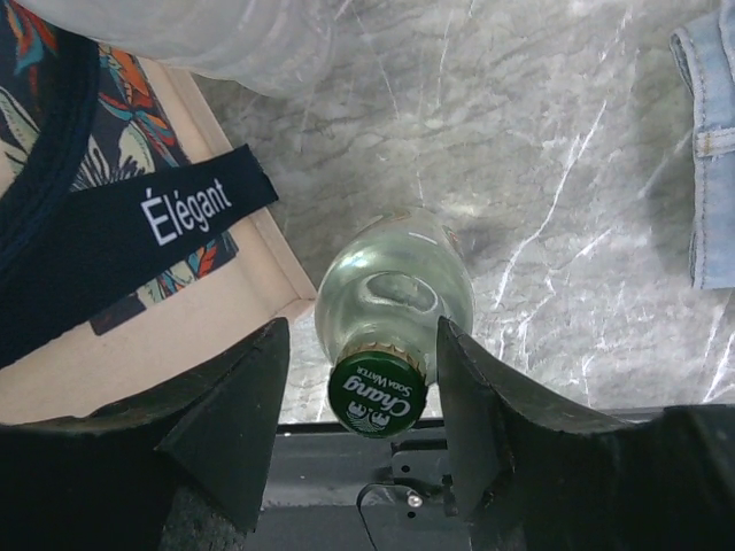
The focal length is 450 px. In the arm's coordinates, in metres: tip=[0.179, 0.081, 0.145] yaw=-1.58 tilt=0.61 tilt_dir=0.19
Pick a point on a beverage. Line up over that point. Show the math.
Beverage: at (399, 278)
Spot straight below the gripper: (360, 329)
Error right in the image ≈ 0.011 m
Error up in the image ≈ 0.014 m
Image right, in the arm's axes = (cos(yaw), sin(yaw)) = (cos(-1.58), sin(-1.58)) = (-0.009, -1.000)
Image up, in the arm's axes = (-sin(yaw), cos(yaw)) = (1.000, -0.009)
Move = error right * image right + error up * image up = 0.011 * (-0.009, -1.000) + 0.014 * (1.000, -0.009) = (0.014, -0.011) m
Goal = tip + move = (0.179, 0.081) + (0.014, -0.011) = (0.193, 0.070) m
Length of the move = sqrt(0.014^2 + (-0.011)^2) = 0.018 m
Lined up to begin with (within 0.02 m)? 0.018 < 0.02, so yes
